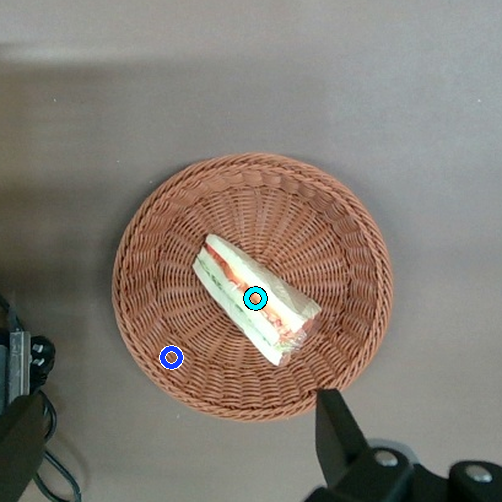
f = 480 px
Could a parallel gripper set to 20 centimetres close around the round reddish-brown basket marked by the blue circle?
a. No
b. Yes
a
